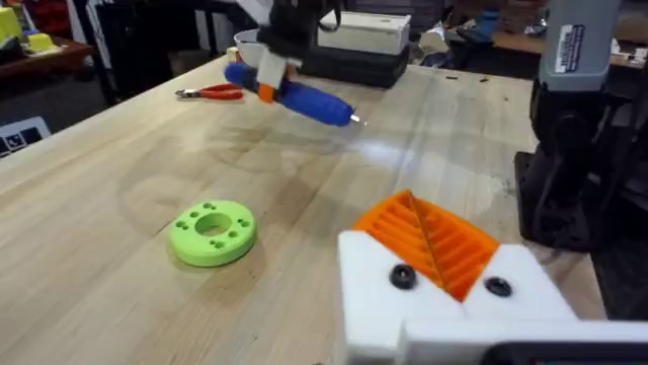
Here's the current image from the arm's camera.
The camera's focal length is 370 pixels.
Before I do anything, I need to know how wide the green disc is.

87 millimetres.

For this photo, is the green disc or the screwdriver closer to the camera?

The green disc.

